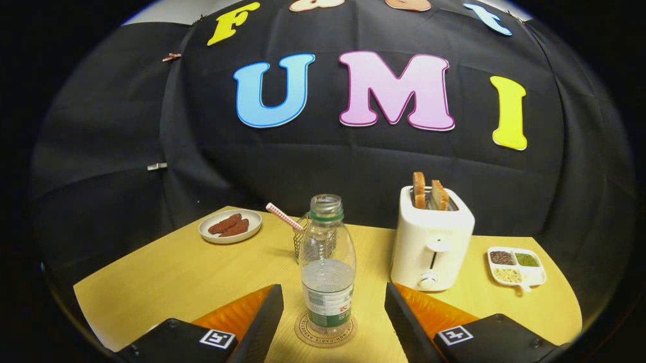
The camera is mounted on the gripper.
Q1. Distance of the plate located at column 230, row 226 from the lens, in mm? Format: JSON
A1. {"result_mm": 573}

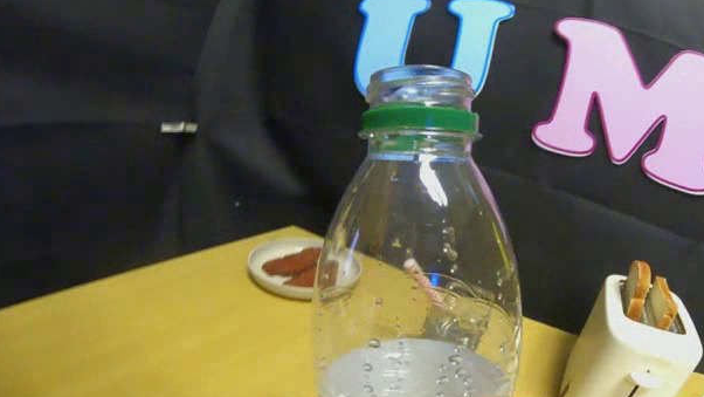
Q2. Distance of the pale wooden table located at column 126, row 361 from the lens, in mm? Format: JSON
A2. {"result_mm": 378}

